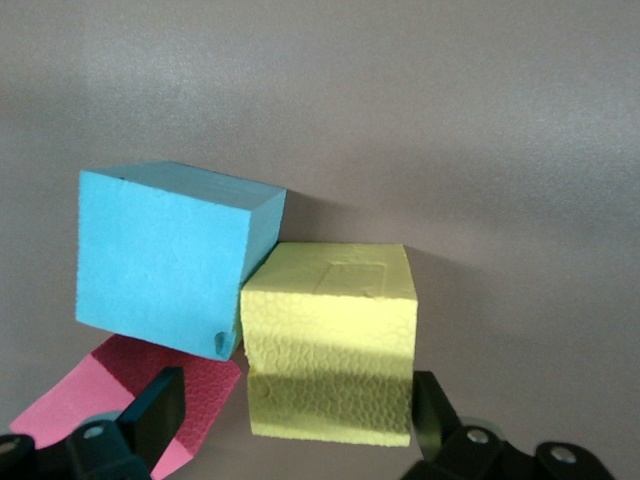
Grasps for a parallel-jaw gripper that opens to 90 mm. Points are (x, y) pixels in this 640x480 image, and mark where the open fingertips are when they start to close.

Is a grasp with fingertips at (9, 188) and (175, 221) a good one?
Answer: No

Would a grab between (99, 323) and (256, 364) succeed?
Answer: No

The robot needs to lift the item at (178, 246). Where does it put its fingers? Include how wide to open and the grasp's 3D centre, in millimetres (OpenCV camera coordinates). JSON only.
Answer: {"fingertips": [[244, 374], [290, 186]], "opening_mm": 88, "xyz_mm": [-24, 18, 161]}

